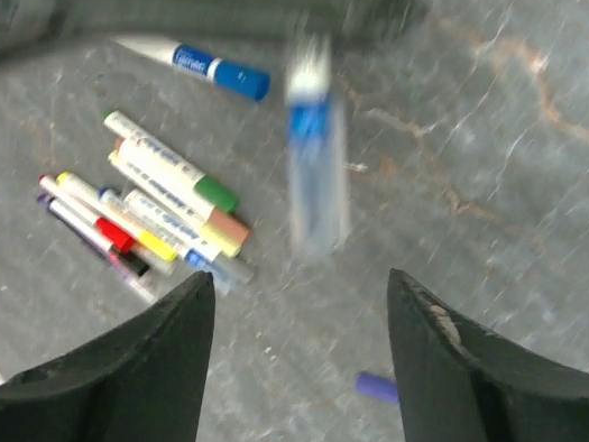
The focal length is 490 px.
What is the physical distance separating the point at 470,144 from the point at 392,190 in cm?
5.1

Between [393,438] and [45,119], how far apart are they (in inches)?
14.43

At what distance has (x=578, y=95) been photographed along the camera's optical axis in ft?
0.729

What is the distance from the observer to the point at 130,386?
77 mm

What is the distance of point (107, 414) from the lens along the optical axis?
6.9cm

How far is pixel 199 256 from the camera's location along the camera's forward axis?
0.359m

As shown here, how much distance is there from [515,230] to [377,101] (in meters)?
0.102

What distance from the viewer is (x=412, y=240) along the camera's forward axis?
28.5cm

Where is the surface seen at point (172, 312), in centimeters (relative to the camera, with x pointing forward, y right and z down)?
(10.8, -2.7, 2.0)

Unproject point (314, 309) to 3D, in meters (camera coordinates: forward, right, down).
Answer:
(0.335, 0.014, 0.061)

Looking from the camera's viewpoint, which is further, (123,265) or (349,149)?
(123,265)

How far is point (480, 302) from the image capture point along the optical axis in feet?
0.912

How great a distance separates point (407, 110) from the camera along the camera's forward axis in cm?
26.1

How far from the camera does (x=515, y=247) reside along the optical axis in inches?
10.18

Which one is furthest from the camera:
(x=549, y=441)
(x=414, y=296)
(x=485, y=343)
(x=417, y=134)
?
(x=417, y=134)

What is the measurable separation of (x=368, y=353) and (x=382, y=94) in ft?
0.559

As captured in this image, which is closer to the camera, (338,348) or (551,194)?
(551,194)

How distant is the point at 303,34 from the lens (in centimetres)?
11.0

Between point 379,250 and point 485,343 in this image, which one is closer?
point 485,343

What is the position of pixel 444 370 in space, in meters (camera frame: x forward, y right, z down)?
(0.085, 0.027, 0.026)

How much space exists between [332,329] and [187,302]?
23.2 centimetres

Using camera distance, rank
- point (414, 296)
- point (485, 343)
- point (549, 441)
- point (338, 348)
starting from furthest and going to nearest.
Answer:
point (338, 348) > point (414, 296) > point (485, 343) > point (549, 441)

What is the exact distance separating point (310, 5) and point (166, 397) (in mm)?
90
